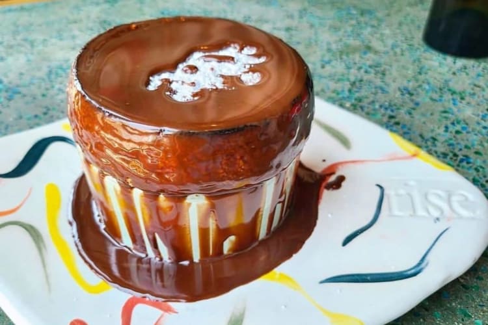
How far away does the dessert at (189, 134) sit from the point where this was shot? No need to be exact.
321 mm
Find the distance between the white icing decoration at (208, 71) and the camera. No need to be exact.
357 mm
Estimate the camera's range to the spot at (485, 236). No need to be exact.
364 mm
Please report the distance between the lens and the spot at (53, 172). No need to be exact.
402 mm
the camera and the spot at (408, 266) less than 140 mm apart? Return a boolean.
false
